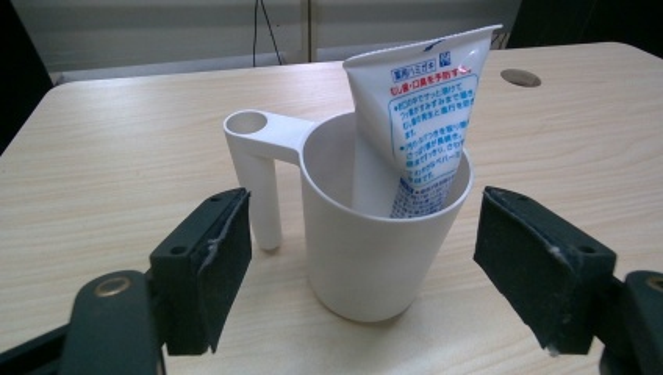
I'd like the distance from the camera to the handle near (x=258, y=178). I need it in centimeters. Approximately 17.5 centimeters.
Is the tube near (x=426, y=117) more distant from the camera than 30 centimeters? No.
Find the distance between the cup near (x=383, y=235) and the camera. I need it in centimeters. Approximately 13.0 centimeters.
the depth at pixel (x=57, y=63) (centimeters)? Approximately 121.7 centimeters.
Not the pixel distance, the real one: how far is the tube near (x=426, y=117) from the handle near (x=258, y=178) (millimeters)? Approximately 94 millimeters.
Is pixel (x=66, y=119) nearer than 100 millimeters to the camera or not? No.
